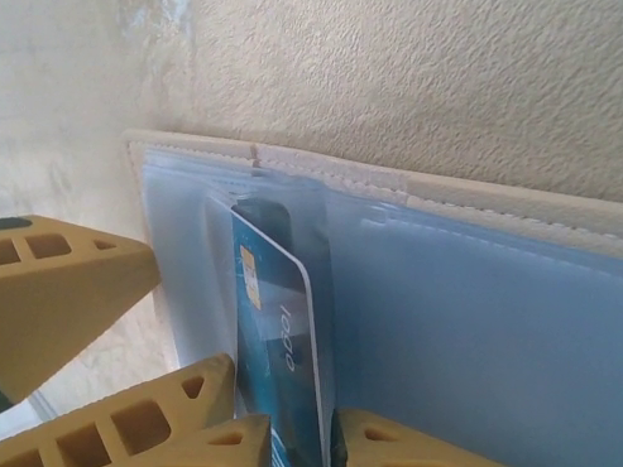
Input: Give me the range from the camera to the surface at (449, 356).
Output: 8.6 cm
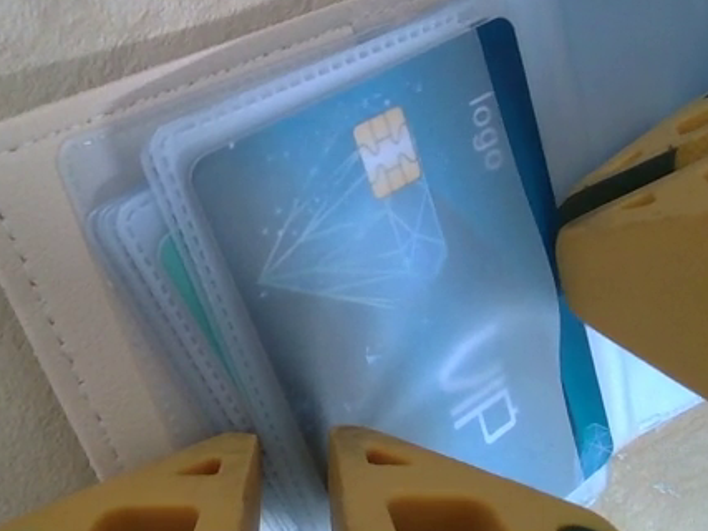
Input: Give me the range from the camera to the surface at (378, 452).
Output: 8.4 cm
